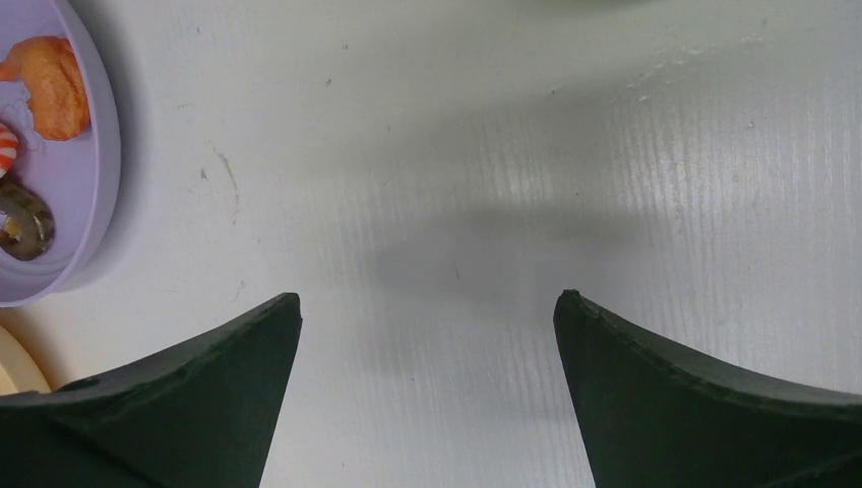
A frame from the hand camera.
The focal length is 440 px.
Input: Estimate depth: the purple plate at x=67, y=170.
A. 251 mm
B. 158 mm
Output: A
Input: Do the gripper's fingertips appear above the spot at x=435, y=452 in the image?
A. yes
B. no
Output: A
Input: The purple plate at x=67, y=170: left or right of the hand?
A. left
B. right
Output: A
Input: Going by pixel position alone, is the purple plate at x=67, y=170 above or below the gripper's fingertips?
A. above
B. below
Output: A
